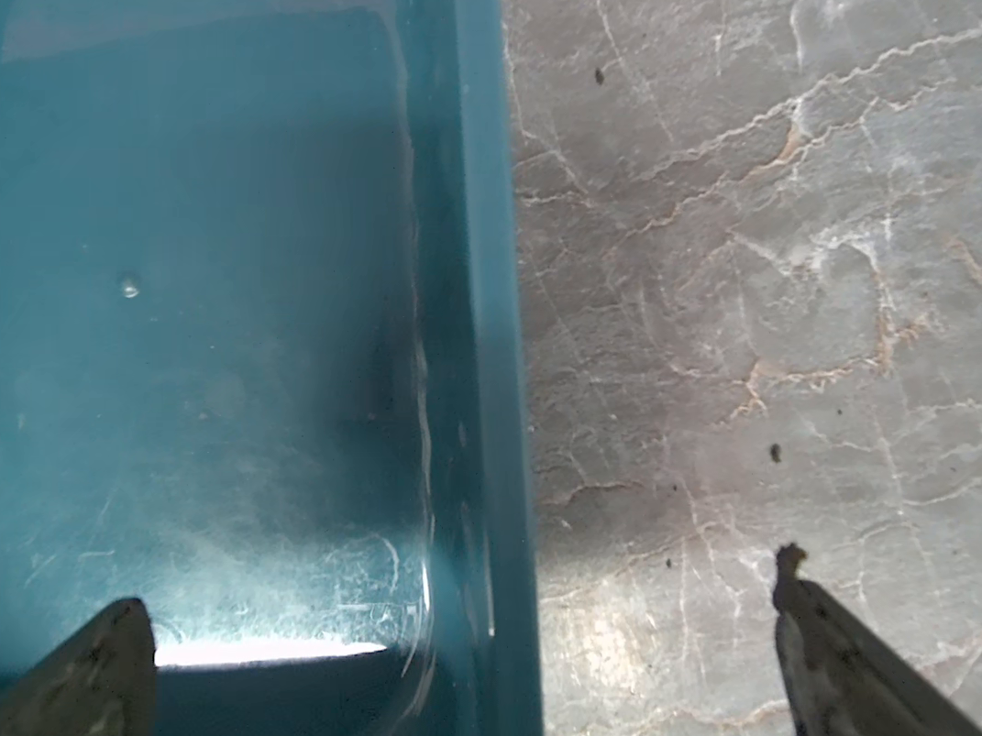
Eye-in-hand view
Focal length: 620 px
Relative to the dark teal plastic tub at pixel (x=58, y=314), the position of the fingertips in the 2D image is lower.
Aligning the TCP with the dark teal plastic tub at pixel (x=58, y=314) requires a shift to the left.
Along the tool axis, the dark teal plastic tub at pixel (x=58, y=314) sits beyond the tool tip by 6.4 cm.
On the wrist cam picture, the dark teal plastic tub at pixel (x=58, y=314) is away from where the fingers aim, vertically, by 2.2 cm up.
